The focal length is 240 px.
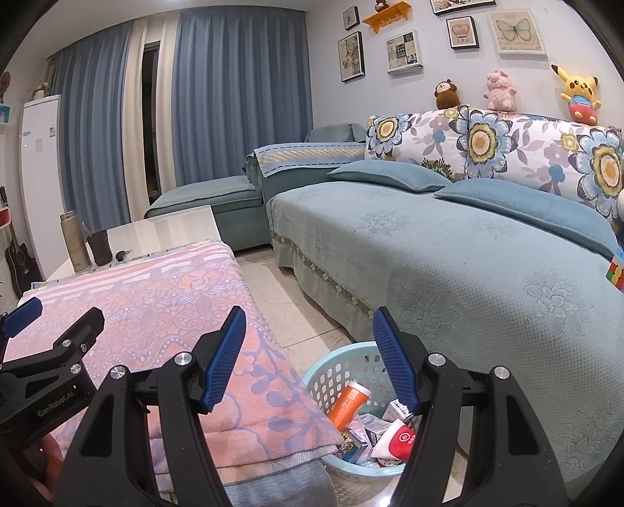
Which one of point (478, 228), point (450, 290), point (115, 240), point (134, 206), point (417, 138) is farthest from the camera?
point (134, 206)

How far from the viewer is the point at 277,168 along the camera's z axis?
1184 millimetres

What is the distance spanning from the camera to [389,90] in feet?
4.510

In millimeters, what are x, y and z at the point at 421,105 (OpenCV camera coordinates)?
(686, -927, 1187)

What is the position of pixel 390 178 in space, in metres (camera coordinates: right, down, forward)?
(0.314, -0.300, 0.903)

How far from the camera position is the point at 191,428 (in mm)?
45

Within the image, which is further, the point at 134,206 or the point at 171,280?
the point at 134,206

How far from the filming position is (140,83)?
1.465 meters

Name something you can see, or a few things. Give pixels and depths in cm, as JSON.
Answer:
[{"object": "orange bottle", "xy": [346, 400], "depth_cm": 40.4}, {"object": "basket", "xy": [332, 374], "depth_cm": 42.0}]

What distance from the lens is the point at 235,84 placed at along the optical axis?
1.910 metres

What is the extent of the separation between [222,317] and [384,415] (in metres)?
0.417

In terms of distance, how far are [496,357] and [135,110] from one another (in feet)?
9.414

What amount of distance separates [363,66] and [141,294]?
2073mm

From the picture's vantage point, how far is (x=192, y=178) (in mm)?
2093

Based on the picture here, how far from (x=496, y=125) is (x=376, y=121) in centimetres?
74.3

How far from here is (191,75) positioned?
1.684 metres

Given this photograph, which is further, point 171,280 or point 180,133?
point 180,133

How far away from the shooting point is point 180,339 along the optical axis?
0.254 meters
